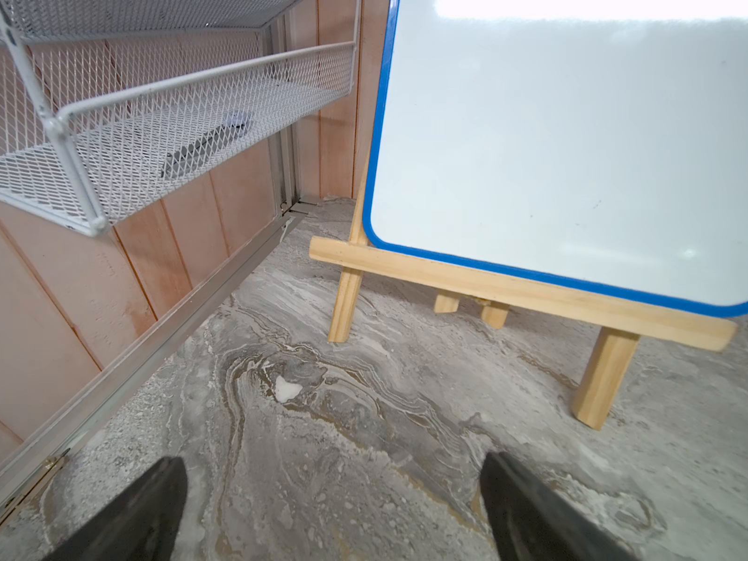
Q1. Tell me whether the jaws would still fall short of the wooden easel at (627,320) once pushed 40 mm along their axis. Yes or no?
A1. yes

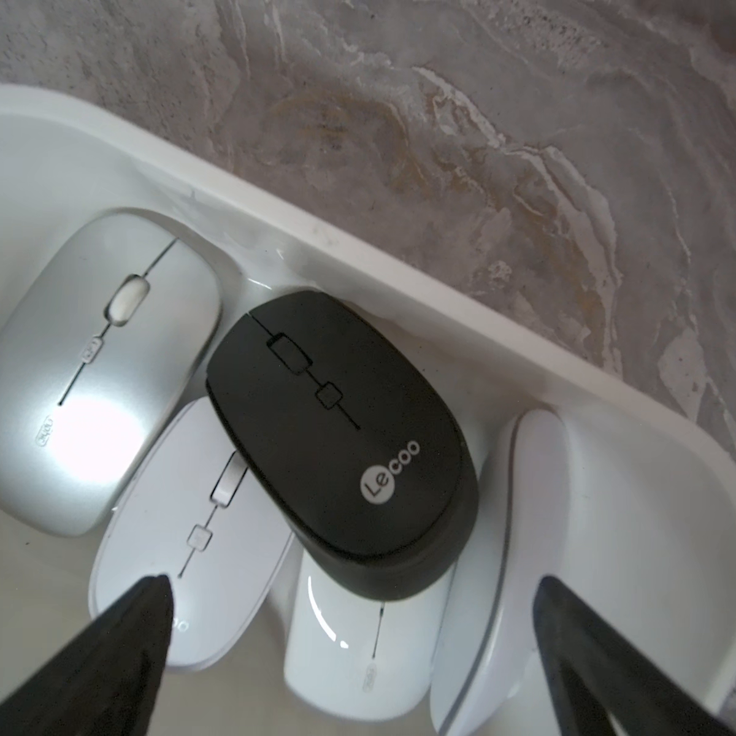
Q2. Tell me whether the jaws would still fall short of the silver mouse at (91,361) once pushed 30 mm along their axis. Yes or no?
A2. yes

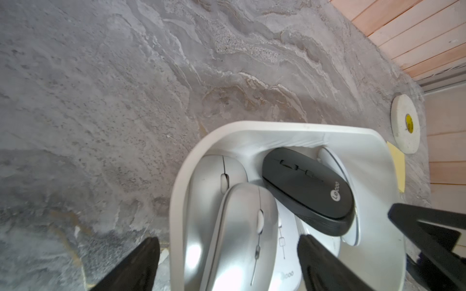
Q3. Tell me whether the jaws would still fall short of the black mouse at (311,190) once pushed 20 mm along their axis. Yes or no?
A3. yes

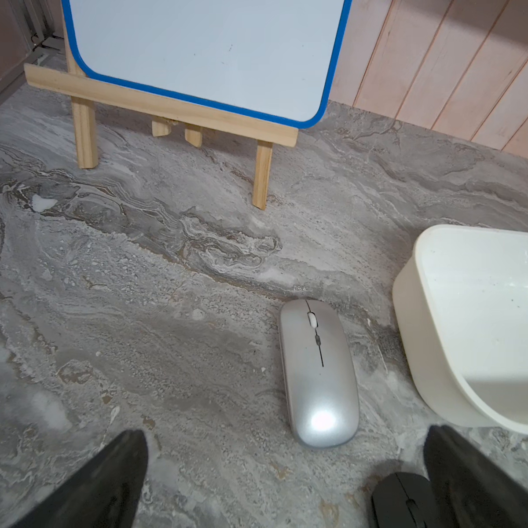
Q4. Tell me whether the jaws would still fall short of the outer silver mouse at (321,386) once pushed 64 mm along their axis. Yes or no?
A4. yes

